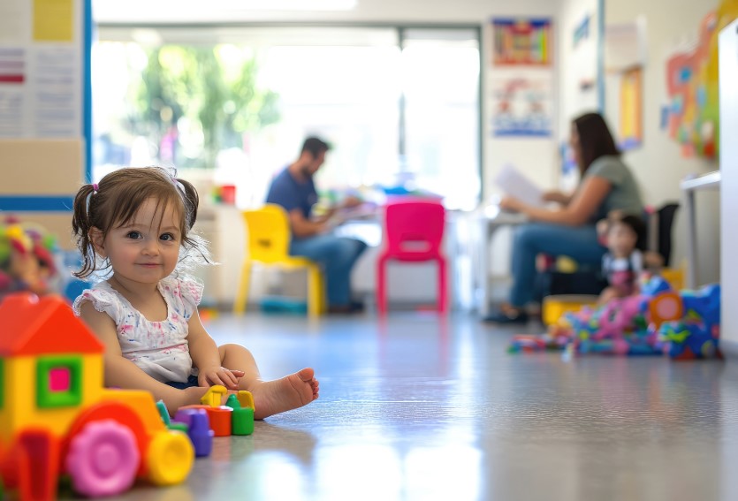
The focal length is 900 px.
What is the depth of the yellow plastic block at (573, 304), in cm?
387.9
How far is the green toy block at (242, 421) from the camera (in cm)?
139.8
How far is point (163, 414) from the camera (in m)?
1.273
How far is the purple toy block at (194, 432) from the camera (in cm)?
123.0
